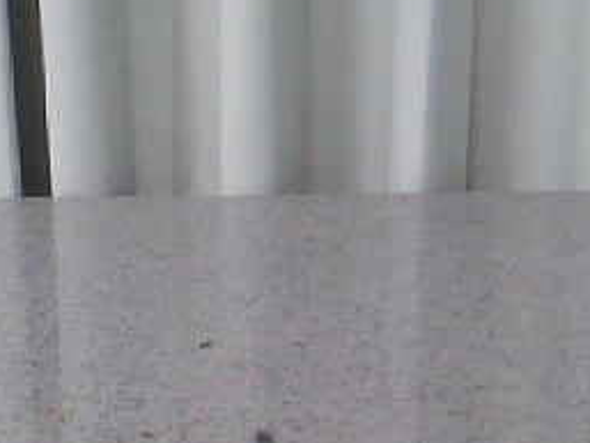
**Could you check if pixel (354, 26) is closer to the camera than 2000 millimeters? (yes/no)**
yes

**Which has more distance from the camera: pixel (373, 359) or pixel (246, 26)?**
pixel (246, 26)

**I want to know how far pixel (272, 1) is from the camera.**
703 millimeters

**between pixel (21, 122) and pixel (95, 363) which is further from camera**
pixel (21, 122)

**how far is pixel (373, 359) from pixel (21, 122) in real life**
368 millimeters

